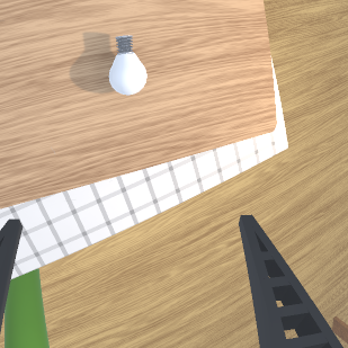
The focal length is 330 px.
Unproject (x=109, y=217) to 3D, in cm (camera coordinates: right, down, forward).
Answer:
(-7.0, 4.8, 35.5)

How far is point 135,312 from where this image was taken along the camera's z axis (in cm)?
149.8

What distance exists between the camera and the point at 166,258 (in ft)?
4.83

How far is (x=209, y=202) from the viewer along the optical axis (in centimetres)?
148.0

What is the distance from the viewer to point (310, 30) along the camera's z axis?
4.797 ft

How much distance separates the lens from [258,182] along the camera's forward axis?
1.57 meters

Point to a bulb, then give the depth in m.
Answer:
(126, 69), 0.281 m

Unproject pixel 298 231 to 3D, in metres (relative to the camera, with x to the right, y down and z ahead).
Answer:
(0.728, 0.335, 1.816)

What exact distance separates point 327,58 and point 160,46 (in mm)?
1563

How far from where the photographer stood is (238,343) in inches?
75.52

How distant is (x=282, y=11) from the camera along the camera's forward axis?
4.475 ft

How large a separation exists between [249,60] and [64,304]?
4.342 ft

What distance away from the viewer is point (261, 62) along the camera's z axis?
1.233 feet
